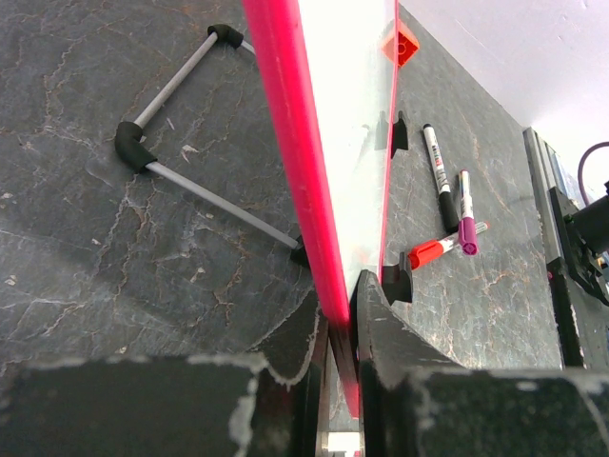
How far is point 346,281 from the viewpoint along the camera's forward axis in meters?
0.102

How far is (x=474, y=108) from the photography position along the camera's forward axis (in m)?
0.592

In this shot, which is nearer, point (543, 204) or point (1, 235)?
point (1, 235)

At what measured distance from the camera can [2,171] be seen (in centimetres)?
16.8

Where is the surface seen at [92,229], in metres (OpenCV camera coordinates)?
(-0.084, 0.001, 0.175)

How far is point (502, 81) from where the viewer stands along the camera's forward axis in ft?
2.342

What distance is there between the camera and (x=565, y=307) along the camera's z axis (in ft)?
1.320

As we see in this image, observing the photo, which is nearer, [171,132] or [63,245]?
[63,245]

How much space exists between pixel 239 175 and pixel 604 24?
27.83 inches

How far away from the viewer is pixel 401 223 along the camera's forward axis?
0.307 metres

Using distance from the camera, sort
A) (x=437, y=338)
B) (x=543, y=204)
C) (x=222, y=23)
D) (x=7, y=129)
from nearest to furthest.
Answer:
(x=7, y=129) → (x=437, y=338) → (x=222, y=23) → (x=543, y=204)

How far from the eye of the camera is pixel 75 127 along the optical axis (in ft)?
0.643

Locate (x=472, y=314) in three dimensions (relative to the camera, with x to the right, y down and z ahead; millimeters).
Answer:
(125, 64, 295)

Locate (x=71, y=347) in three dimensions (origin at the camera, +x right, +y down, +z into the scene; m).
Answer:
(-0.078, 0.041, 0.148)

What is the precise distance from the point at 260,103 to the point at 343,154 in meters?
0.205

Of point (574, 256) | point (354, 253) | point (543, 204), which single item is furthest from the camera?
point (543, 204)

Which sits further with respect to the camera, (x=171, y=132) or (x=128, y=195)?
(x=171, y=132)

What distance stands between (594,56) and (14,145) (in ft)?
2.645

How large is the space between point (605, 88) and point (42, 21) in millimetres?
811

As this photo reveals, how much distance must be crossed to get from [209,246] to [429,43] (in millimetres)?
580

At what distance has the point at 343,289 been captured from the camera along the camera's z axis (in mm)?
98

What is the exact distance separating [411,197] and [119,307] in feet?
0.792

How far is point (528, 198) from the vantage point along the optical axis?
1.706ft
